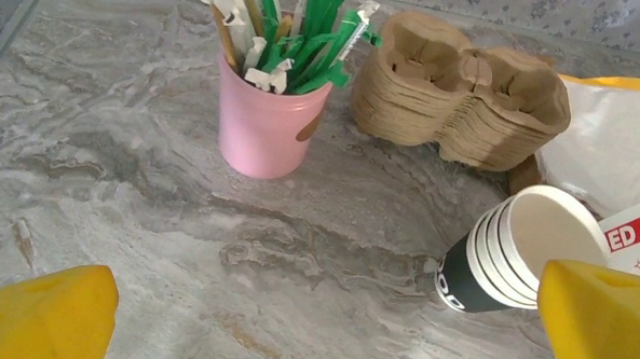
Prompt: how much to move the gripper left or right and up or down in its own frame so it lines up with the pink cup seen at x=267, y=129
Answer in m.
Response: Left 0.053 meters; down 0.099 meters.

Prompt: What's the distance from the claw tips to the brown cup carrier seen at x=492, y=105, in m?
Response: 0.368 meters.

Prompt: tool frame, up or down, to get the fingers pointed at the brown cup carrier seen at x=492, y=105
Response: Down.

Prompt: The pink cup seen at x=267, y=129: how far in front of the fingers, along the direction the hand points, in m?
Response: 0.283 meters.

